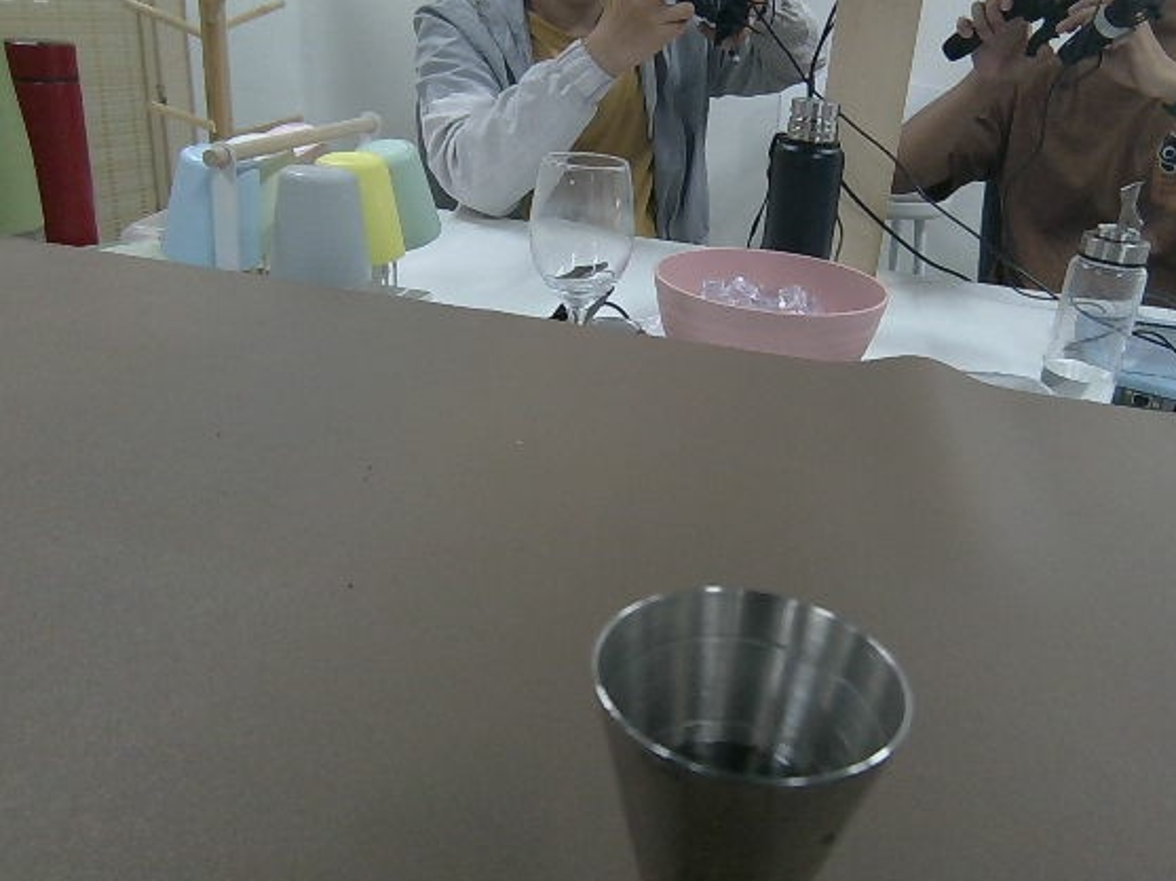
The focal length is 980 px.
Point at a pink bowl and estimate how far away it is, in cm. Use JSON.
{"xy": [832, 282], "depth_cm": 87.2}
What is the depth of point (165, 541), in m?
0.367
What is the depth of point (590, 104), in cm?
119.2
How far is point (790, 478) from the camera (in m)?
0.465
